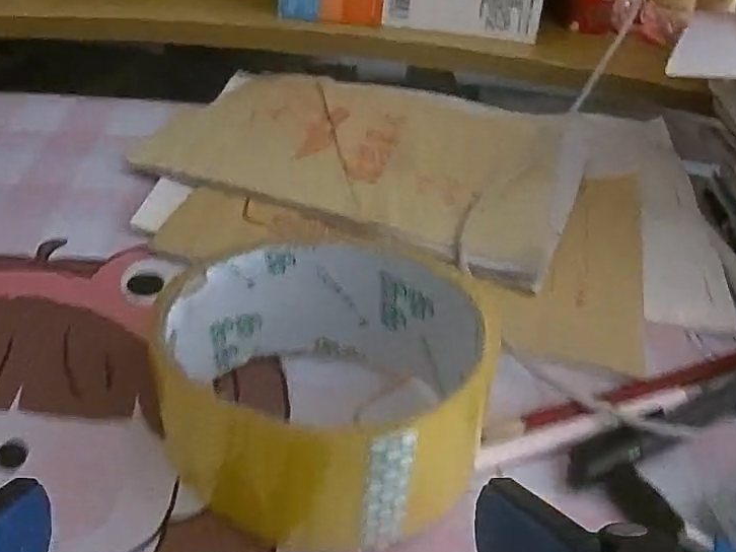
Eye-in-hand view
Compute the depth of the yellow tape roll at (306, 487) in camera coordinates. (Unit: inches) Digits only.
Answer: 6.8
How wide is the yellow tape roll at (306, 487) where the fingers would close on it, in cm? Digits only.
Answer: 8.2
